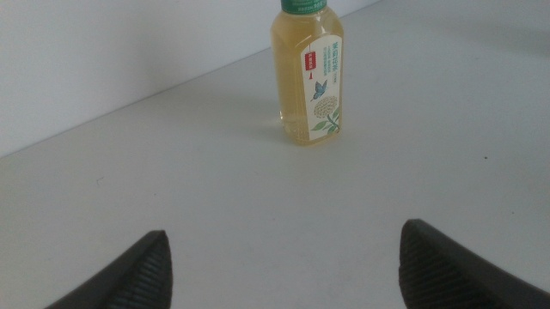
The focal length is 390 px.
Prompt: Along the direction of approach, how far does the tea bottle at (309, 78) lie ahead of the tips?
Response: 257 millimetres

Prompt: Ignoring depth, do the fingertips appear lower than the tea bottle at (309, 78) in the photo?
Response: yes

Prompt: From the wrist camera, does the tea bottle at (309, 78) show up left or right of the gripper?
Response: right

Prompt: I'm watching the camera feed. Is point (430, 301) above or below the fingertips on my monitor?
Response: below

